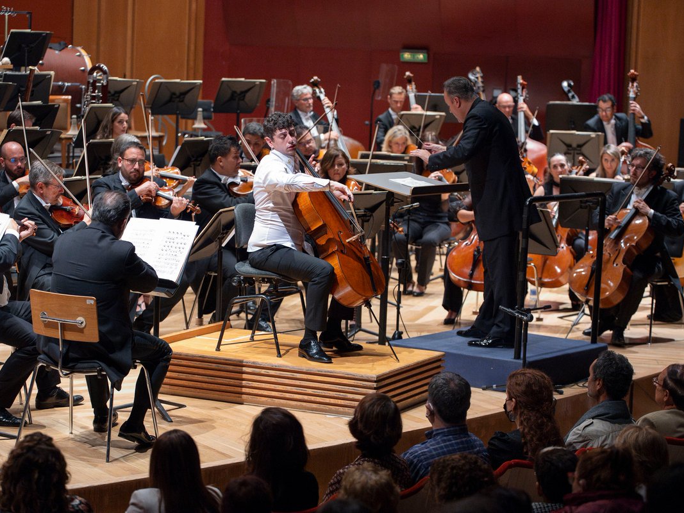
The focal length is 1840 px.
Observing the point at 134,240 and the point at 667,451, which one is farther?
the point at 134,240

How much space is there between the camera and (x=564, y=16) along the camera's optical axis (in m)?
22.8

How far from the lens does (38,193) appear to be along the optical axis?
9167mm

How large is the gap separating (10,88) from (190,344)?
470 centimetres

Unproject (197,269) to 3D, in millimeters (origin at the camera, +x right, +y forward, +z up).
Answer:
(-890, 11324, -81)

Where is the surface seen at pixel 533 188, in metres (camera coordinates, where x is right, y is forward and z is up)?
(1.45, 13.93, 0.52)

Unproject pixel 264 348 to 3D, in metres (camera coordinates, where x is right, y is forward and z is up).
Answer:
(-0.40, 9.50, -0.47)

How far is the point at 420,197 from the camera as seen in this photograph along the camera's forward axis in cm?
1421

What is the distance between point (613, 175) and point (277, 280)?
5.27m

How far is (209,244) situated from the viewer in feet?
32.8

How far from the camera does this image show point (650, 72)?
2161 centimetres

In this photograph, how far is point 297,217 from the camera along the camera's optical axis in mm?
8974

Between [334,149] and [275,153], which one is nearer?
[275,153]

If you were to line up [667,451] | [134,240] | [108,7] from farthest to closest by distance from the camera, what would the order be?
[108,7] > [134,240] > [667,451]

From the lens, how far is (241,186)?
454 inches

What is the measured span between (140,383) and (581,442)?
1996 millimetres

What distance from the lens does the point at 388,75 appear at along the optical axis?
19974mm

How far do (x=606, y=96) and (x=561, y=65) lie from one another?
5545 millimetres

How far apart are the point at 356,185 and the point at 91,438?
14.7 feet

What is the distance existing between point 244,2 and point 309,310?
1437 cm

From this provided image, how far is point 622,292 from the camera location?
37.1 feet

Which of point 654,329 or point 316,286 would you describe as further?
point 654,329

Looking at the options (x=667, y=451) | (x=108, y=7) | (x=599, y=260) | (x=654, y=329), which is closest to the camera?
(x=667, y=451)
